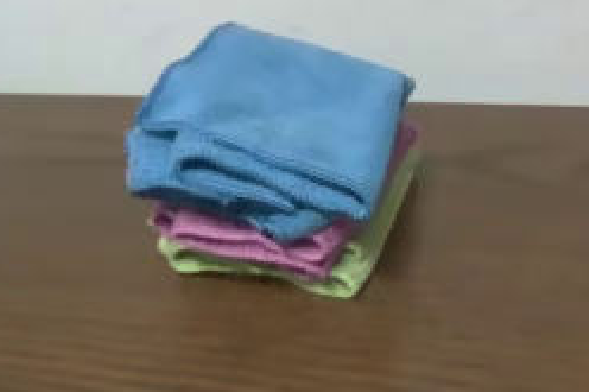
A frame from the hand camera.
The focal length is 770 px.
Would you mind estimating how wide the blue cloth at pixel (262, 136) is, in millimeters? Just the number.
126
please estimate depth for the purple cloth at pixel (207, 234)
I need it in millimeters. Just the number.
393
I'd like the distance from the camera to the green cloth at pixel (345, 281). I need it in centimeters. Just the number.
40.1
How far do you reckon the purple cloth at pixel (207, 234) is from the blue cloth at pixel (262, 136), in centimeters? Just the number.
5.8
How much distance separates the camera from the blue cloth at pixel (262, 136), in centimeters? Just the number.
37.8
